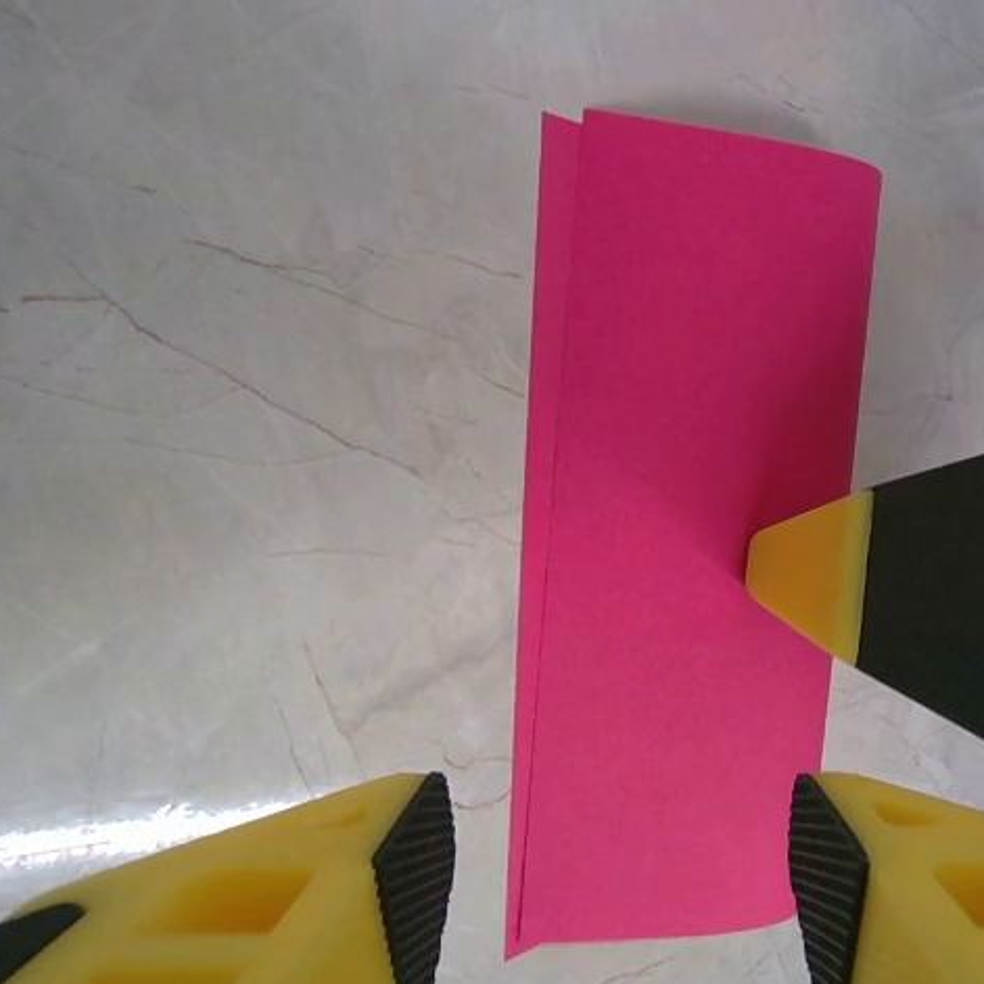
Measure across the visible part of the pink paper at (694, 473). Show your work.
True size ≈ 20.7 cm
Endpoints: (669, 935), (713, 131)
Size in pixels = √((713 − 669)² + (935 − 131)²) = 805 px
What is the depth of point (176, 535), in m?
0.132
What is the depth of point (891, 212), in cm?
25.3
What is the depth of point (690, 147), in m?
0.181
